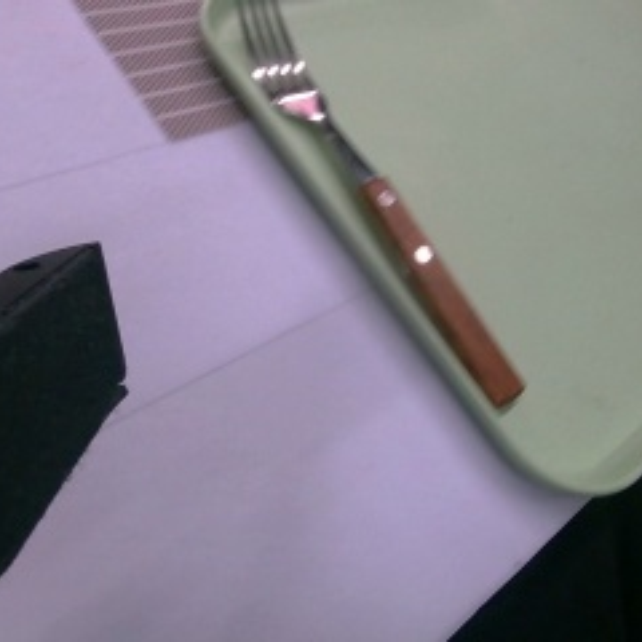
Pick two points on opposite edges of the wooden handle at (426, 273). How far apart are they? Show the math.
Actual span ≈ 9.8 cm
Endpoints: (366, 182), (510, 401)
Apparent span = sqrt((510 - 366)^2 + (401 - 182)^2) = 262 px
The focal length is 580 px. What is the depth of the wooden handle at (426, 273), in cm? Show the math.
Depth = focal length * actual span / apparent span = 580 * 9.8 / 262 = 21.7 cm
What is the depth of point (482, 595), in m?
0.177
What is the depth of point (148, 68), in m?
0.241
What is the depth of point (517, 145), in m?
0.281
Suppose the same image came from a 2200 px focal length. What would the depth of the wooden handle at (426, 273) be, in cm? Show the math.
Depth = focal length * actual span / apparent span = 2200 * 9.8 / 262 = 82.3 cm
